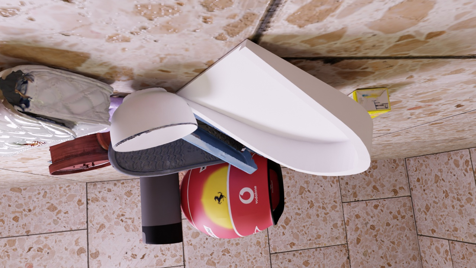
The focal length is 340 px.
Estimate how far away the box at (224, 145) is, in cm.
60.0
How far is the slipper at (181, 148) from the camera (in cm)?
63.5
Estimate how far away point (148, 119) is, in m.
0.423
